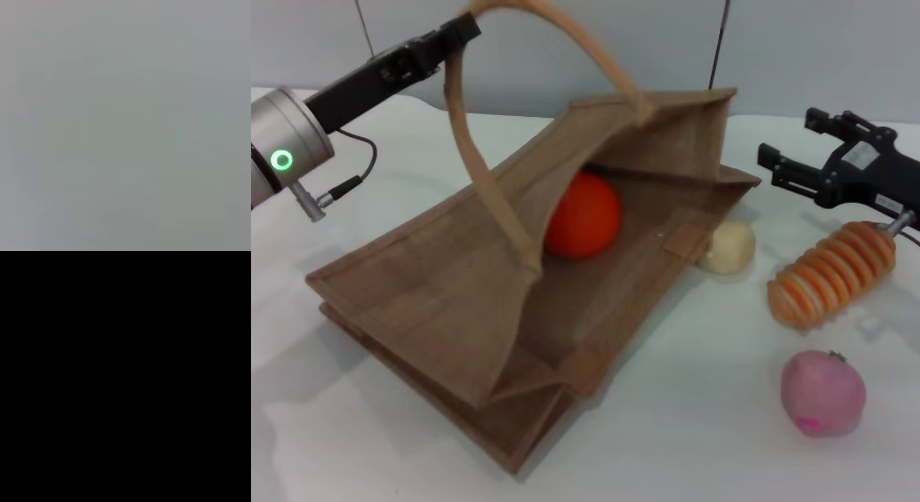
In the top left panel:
Operator: How far away does pixel (148, 4) sit from the point where this was shot? [centimetres] Answer in JSON.
Robot: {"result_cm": 46}
Operator: So how far away from us is pixel (93, 97) in this picture? [centimetres] Answer in JSON.
Robot: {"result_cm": 50}
Operator: Give me the range from the camera to pixel (159, 17). [centimetres] Answer in JSON.
Robot: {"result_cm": 45}
Operator: Is pixel (94, 209) more than 97 centimetres from where the picture was taken? Answer in JSON.
Robot: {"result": false}
Operator: So how far away from us is pixel (91, 25) in this picture? [centimetres] Answer in JSON.
Robot: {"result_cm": 49}
Operator: What depth does the camera see pixel (159, 150) at? [centimetres] Answer in JSON.
Robot: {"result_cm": 47}
Operator: how far apart pixel (94, 209) and pixel (141, 153)
[centimetres] Answer in JSON.
Robot: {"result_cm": 7}
Operator: For this image, determine the depth of pixel (141, 153). [centimetres] Answer in JSON.
Robot: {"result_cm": 48}
